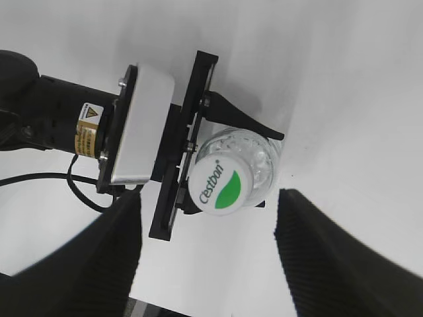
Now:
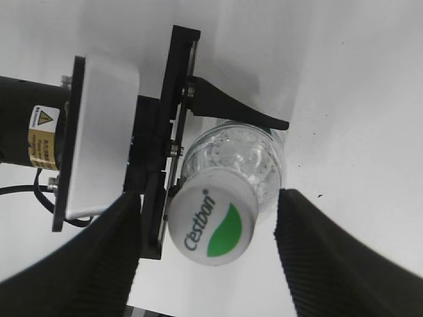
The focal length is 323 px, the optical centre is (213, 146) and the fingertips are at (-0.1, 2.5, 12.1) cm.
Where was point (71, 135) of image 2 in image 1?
[121, 120]
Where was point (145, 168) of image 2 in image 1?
[166, 158]
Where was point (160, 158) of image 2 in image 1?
[179, 153]
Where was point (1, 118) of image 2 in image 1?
[57, 110]
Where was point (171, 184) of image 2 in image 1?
[183, 178]
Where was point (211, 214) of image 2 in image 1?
[219, 177]
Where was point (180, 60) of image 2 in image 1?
[200, 78]
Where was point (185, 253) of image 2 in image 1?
[199, 206]
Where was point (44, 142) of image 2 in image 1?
[88, 132]
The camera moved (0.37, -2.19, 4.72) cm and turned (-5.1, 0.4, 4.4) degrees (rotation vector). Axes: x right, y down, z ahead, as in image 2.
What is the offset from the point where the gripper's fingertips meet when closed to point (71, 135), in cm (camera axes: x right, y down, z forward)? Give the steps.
In image 1: (121, 120)
Lens distortion: small
With the camera's turn undone = (121, 120) rotated by (5.1, -0.4, -4.4) degrees = (115, 98)
Parallax in x = 115 − 71 = 44 px
Pixels from centre = 115 − 213 = -98 px
Depth = (focal length × move right − pixels from centre × move ahead) ÷ parallax = (323 × 0.37 − (-98) × 4.72) ÷ 44 = (119.51 − (-462.56)) ÷ 44 = 582.07 ÷ 44 = 13.2 cm
Right of the camera = (x − centre x) × depth ÷ focal length = (71 − 213) × 13.2 ÷ 323 = -5.8 cm
Down from the camera = (y − centre y) × depth ÷ focal length = (135 − 146) × 13.2 ÷ 323 = -0.4 cm
Offset = (right, down, depth) − fingertips = (-5.8, -0.4, 13.2) − (-0.1, 2.5, 12.1) = (-5.7, -2.9, 1.1) cm
If I closed now, would that point be between the fingertips? no
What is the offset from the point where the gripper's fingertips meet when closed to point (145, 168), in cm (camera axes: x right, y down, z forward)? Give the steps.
In image 1: (166, 158)
Lens distortion: small
With the camera's turn undone = (166, 158) rotated by (5.1, -0.4, -4.4) degrees = (164, 133)
Parallax in y = 133 − 168 = -35 px
Pixels from centre = 133 − 146 = -13 px
Depth = (focal length × move down − pixels from centre × move ahead) ÷ parallax = (323 × (-2.19) − (-13) × 4.72) ÷ (-35) = (-707.37 − (-61.36)) ÷ (-35) = -646.01 ÷ (-35) = 18.5 cm
Right of the camera = (x − centre x) × depth ÷ focal length = (145 − 213) × 18.5 ÷ 323 = -3.9 cm
Down from the camera = (y − centre y) × depth ÷ focal length = (168 − 146) × 18.5 ÷ 323 = 1.3 cm
Offset = (right, down, depth) − fingertips = (-3.9, 1.3, 18.5) − (-0.1, 2.5, 12.1) = (-3.8, -1.2, 6.4) cm
If I closed now, would that point be between the fingertips? no
